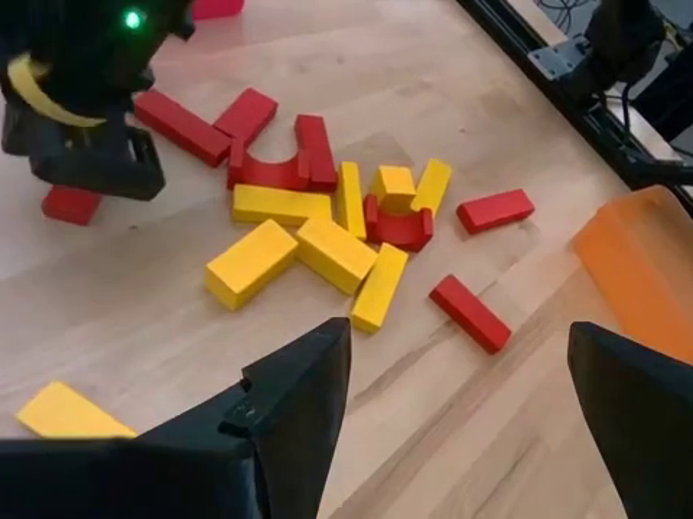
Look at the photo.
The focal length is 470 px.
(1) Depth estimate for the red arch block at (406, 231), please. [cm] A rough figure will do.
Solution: 41 cm
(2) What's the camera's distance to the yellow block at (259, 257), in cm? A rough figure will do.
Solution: 32 cm
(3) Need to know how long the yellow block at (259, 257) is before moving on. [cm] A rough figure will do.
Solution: 7 cm
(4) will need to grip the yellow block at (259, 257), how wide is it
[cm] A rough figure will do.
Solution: 3 cm
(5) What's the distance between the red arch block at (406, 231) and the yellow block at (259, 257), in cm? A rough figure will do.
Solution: 14 cm
